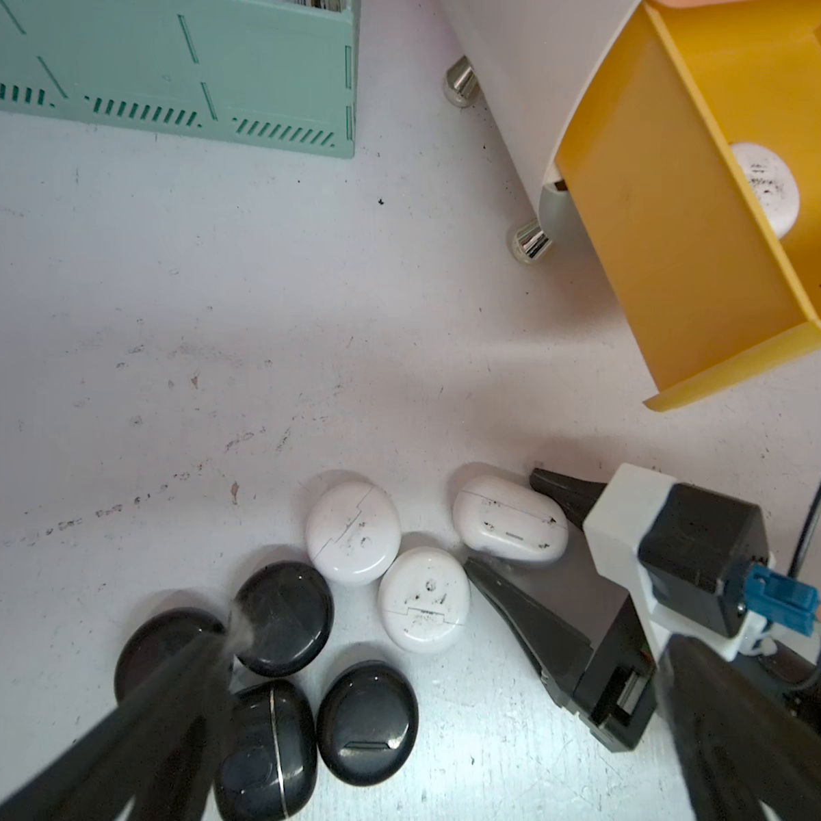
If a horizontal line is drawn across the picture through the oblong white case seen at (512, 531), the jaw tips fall below it.
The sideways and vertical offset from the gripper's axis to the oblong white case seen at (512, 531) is 3.6 centimetres to the right and 8.1 centimetres down.
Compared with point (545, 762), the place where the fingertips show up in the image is higher.
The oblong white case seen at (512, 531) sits 24.7 centimetres from the camera.
